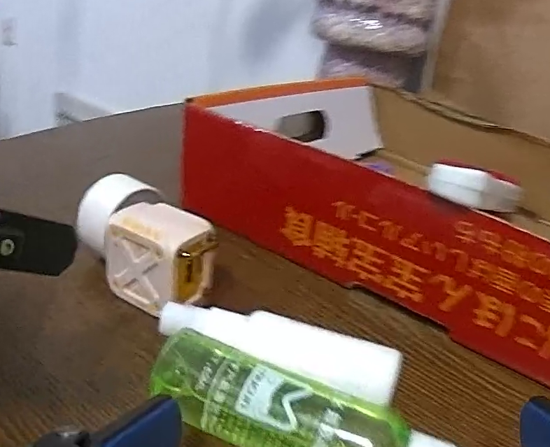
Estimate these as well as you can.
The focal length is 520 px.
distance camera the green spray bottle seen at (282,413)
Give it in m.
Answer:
0.156
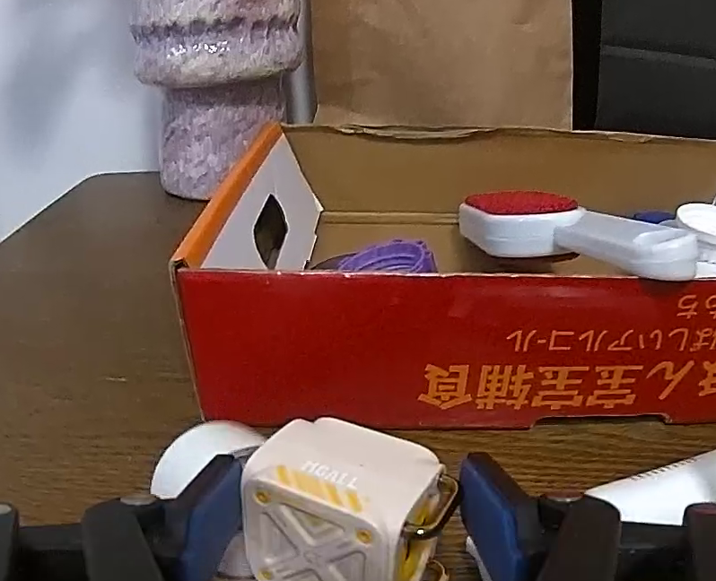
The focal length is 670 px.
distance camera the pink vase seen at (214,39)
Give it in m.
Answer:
0.444
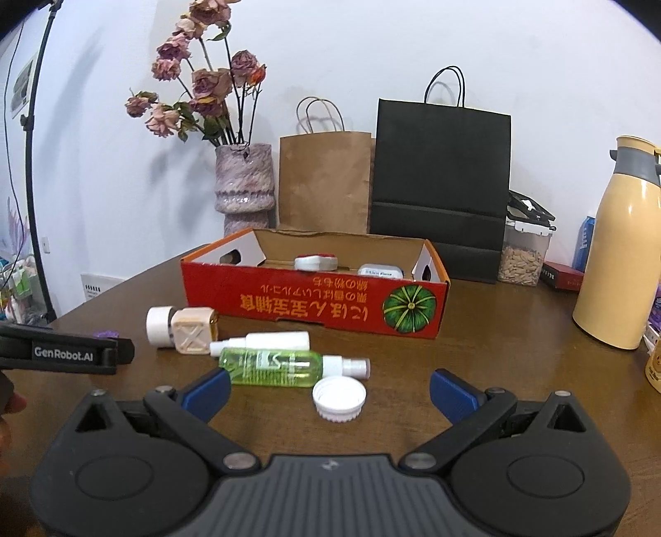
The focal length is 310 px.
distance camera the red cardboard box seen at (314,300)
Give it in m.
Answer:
0.349
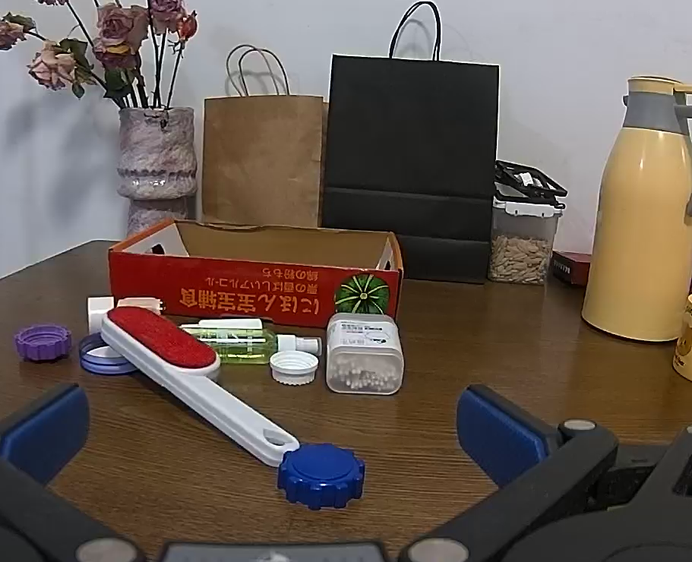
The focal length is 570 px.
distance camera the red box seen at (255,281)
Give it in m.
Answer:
0.605
